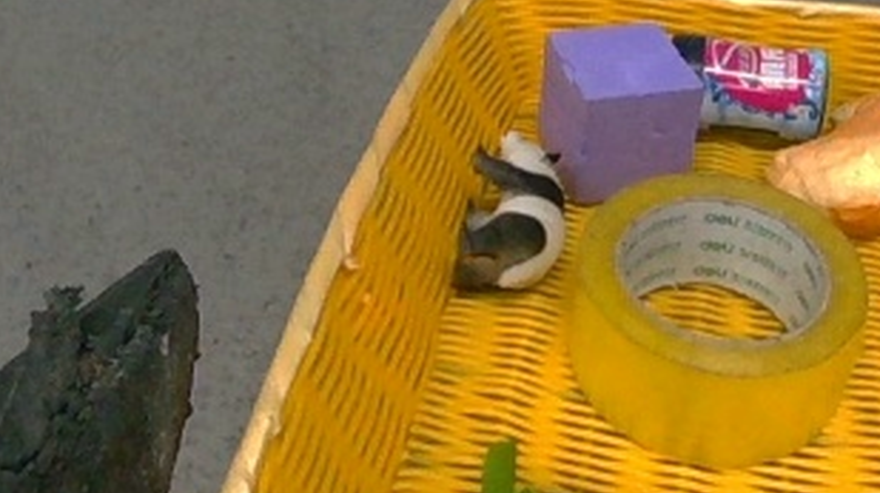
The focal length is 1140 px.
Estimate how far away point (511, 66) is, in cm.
60.4
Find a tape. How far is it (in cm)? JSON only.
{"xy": [707, 400], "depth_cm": 39.6}
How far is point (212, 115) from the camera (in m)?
0.593
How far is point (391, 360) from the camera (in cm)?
42.0
